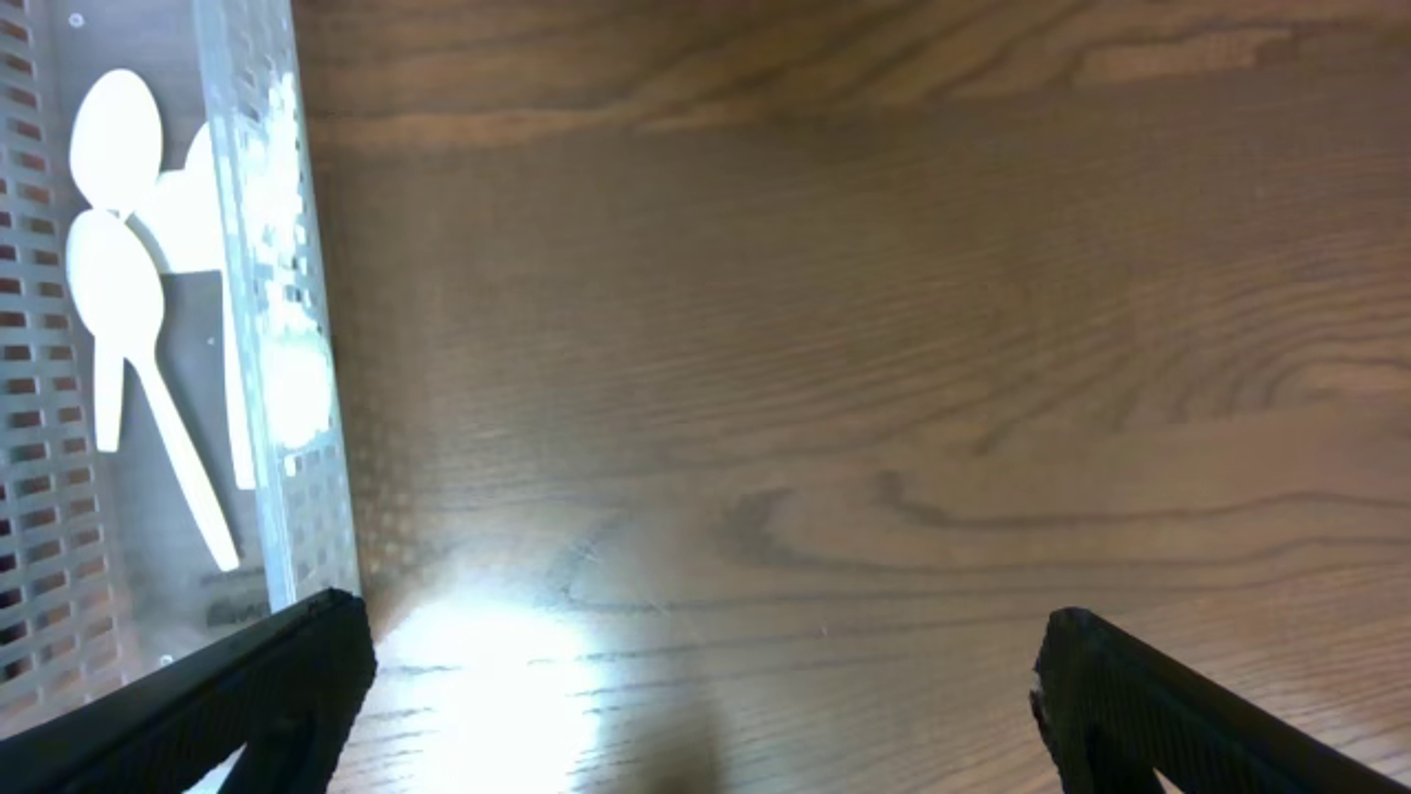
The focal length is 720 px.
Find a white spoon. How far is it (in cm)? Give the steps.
Location: (115, 285)
Edges: (85, 212), (228, 570)
Span in pixels = √((228 - 85)² + (570 - 212)²) = 386 px
True span ≈ 17.0 cm
Distance = focal length × true span / span in pixels = 720 × 17.0 / 386 = 31.7 cm
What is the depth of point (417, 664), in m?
0.343
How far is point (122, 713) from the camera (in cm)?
6.3
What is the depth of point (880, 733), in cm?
36.6
